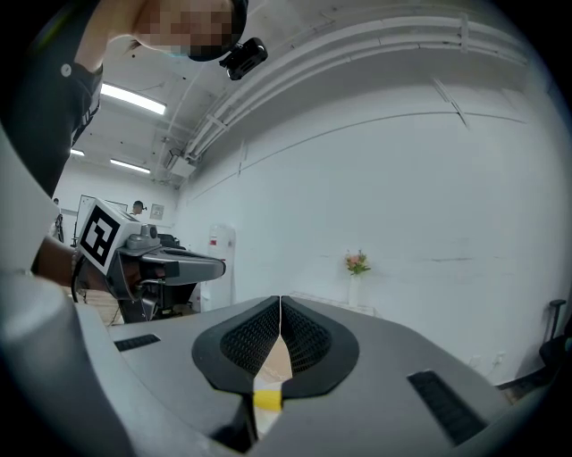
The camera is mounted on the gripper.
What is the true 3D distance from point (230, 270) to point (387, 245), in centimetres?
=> Best guess: 149.1 cm.
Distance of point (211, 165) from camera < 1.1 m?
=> No
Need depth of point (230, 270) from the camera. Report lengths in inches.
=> 56.7 in, roughly.
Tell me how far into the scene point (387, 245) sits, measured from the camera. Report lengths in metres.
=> That's 0.684 m.
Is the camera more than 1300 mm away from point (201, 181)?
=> Yes
